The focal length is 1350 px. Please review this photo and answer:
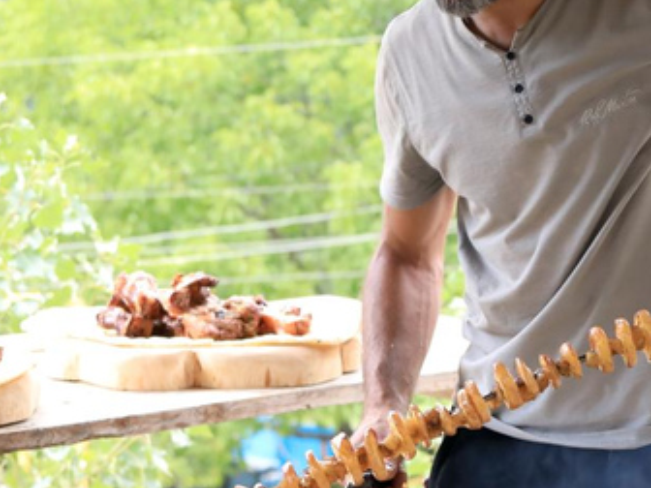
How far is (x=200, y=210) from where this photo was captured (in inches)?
743

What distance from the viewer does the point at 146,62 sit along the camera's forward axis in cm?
1870

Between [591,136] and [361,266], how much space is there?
15.9 metres

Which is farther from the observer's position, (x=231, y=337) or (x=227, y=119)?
(x=227, y=119)

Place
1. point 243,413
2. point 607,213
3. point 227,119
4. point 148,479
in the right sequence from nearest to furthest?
point 607,213
point 243,413
point 148,479
point 227,119

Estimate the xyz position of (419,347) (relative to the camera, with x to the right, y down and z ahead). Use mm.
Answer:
(201, 223, 2919)

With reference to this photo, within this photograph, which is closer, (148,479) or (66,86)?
(148,479)

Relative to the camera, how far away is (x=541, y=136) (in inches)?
102

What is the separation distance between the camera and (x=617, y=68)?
8.28ft

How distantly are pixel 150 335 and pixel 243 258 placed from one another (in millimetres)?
14441

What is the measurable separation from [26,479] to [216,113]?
550 inches

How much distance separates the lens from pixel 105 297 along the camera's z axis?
5132 mm

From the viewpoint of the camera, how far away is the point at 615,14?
255 cm

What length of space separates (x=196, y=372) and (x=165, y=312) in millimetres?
270

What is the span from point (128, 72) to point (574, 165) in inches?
682

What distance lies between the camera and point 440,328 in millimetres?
4157

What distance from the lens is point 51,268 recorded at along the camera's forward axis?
4.74 meters

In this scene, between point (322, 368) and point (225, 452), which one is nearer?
point (322, 368)

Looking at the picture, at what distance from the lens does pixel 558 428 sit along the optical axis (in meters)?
2.62

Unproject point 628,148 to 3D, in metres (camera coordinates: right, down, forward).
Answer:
(0.56, -0.18, 2.51)

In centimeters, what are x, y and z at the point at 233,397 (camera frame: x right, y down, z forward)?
(-22, 37, 328)

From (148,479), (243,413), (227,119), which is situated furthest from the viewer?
(227,119)

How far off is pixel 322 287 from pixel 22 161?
46.8 ft
